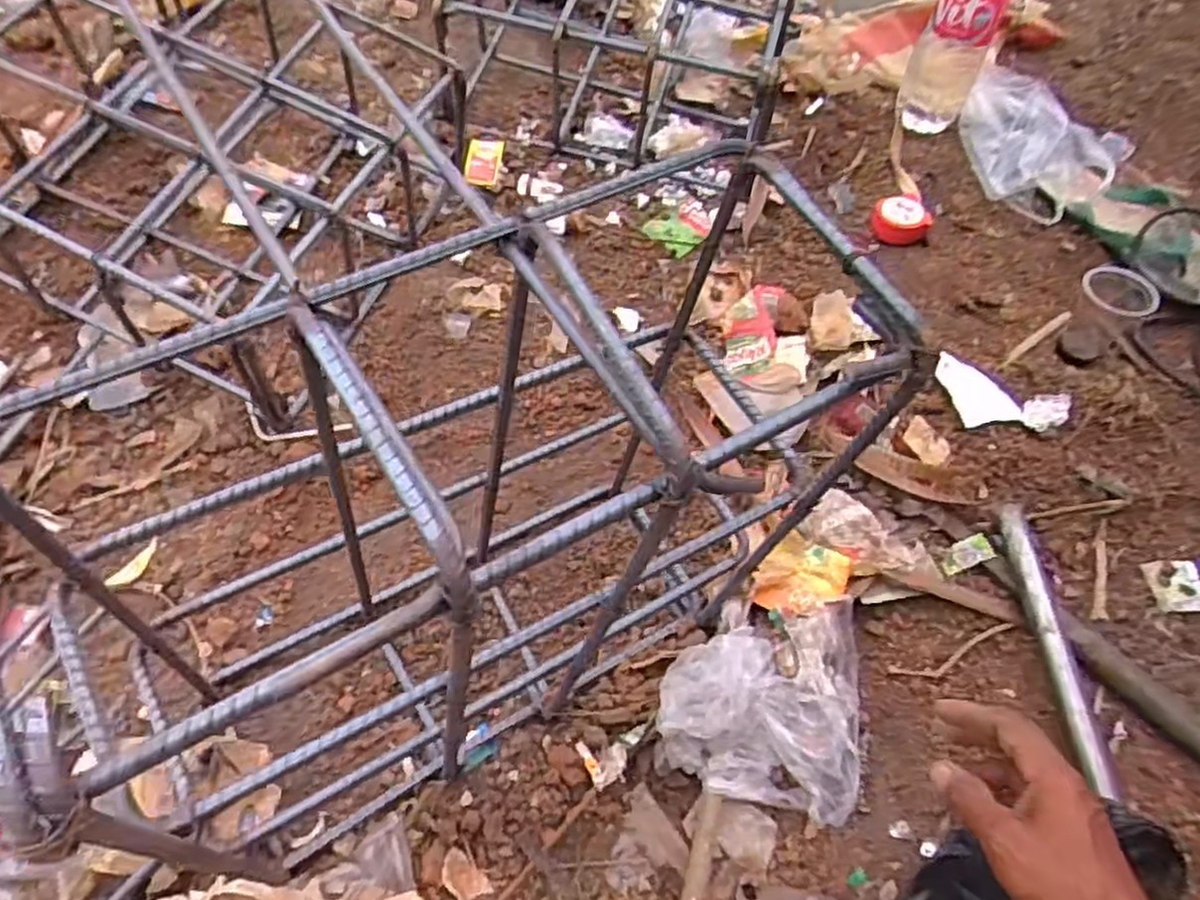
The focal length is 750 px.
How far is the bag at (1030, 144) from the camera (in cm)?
97.9
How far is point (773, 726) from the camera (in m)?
0.569
